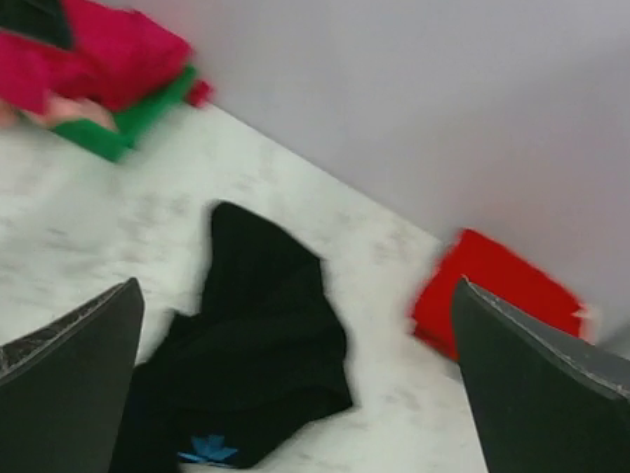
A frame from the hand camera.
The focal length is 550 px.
Q1. Length of the straight line joining pixel (65, 395) and pixel (417, 200)? Measure in m. Reply in plain English.
A1. Just about 0.865 m.

Q2. dist pixel (114, 344) to pixel (37, 425)? Measure in m. Reply in plain English.
A2. About 0.037 m.

Q3. Roughly how much farther back than pixel (65, 395) is pixel (18, 198)? Measure in m. Reply in plain English.
A3. Close to 0.579 m.

Q4. quick q: pixel (114, 344) farther from cam than pixel (37, 425)?
A4. Yes.

Q5. From the camera, how far is pixel (613, 374)? Measure in m. Reply in plain English.
A5. 0.085 m, roughly.

Q6. I'd like the distance from the camera to pixel (45, 230). Measure in m. Reply in plain English.
A6. 0.667 m.

